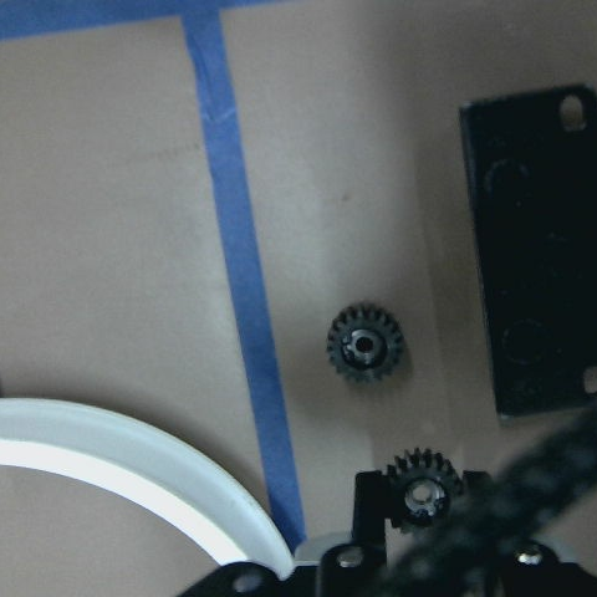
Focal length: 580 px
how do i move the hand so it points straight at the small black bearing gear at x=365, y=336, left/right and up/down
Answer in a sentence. To center the small black bearing gear at x=365, y=336 on the tool axis, the gripper moves 0.016 m to the left and 0.047 m up.
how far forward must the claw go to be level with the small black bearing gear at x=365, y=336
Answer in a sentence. In the pointing direction, the distance still to close between the jaws and the small black bearing gear at x=365, y=336 is 0.008 m.
